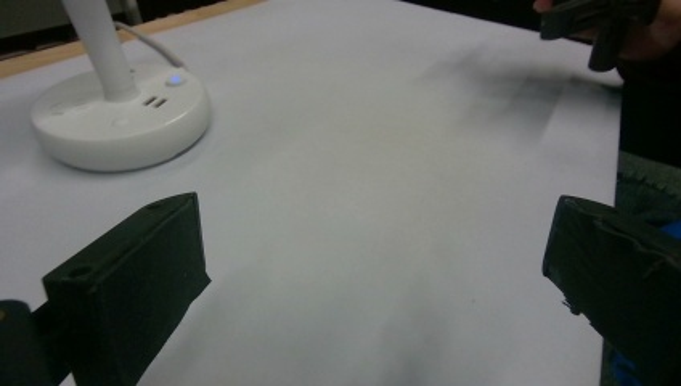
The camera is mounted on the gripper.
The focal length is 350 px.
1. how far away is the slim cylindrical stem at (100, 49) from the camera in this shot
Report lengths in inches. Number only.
8.9
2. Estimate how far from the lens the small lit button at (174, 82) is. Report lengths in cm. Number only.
27.0
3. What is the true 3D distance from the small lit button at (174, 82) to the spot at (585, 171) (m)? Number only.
0.329
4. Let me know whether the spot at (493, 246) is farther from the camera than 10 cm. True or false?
true
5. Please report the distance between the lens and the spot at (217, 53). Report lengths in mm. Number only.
391
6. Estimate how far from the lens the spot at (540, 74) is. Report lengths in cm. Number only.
40.3
